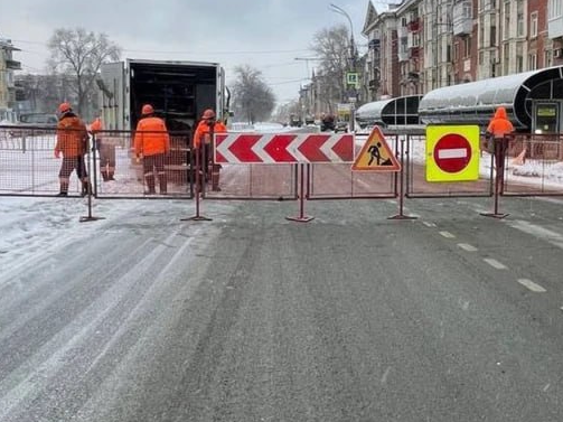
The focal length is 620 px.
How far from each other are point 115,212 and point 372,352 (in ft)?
25.8

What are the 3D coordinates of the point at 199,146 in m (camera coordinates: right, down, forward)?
(-1.46, -1.20, 11.50)

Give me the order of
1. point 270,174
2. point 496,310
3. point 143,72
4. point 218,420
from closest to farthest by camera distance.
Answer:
1. point 218,420
2. point 496,310
3. point 270,174
4. point 143,72

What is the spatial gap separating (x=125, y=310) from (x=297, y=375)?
2123 millimetres

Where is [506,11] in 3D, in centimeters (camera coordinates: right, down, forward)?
(1737, -1540, 4550)

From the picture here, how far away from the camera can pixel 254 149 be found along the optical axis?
34.2 feet

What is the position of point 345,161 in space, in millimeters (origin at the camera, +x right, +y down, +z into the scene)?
(1118, -861, 10705)

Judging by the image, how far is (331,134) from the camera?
10434 mm

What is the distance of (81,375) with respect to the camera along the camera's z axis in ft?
14.1

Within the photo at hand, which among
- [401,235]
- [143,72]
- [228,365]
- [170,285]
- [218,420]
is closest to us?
[218,420]

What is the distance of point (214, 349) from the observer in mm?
4637

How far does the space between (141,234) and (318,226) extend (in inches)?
103

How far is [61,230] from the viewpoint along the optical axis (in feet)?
31.7

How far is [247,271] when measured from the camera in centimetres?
693

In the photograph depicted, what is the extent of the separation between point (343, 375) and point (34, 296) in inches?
136

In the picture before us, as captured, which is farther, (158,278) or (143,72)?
(143,72)

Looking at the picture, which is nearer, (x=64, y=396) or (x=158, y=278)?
(x=64, y=396)

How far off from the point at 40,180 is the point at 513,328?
9.97 m

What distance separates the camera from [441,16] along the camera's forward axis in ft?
206

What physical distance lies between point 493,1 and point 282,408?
51.7m

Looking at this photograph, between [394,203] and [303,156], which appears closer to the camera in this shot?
[303,156]

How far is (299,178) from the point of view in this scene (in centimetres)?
1097

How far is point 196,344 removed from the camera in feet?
15.6
